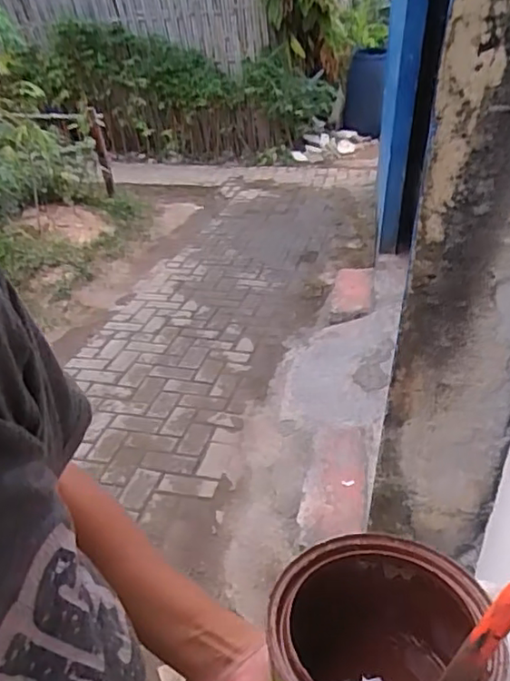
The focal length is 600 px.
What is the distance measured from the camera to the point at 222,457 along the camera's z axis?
2.245m

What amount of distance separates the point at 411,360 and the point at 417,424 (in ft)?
0.510

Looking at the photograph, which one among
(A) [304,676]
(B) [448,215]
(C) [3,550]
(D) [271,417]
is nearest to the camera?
(C) [3,550]

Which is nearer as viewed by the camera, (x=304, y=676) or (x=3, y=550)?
(x=3, y=550)

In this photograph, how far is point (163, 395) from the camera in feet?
8.718

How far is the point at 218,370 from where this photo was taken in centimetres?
295.3

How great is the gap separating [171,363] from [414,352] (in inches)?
74.78

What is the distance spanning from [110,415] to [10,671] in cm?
237.4

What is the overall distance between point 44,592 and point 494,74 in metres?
0.964

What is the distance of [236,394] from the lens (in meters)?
2.689

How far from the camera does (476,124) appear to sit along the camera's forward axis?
3.201 ft

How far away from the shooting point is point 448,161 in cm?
100.5

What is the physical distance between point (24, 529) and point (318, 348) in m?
2.741

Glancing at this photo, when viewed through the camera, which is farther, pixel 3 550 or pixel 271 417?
pixel 271 417

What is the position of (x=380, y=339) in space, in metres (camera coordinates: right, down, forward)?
(0.557, 0.005, 2.702)

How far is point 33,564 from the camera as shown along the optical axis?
20.5 centimetres

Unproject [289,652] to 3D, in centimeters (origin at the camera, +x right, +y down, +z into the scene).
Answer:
(1.5, 13.7, 25.1)

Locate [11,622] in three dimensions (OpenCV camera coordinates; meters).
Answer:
(-0.083, 0.097, 0.195)

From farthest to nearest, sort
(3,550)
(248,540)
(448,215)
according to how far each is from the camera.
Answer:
(248,540), (448,215), (3,550)

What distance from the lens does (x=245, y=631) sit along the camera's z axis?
38.5 centimetres

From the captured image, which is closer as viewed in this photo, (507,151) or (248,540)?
(507,151)

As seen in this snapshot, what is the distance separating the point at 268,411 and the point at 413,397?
4.394ft

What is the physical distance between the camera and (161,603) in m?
0.385
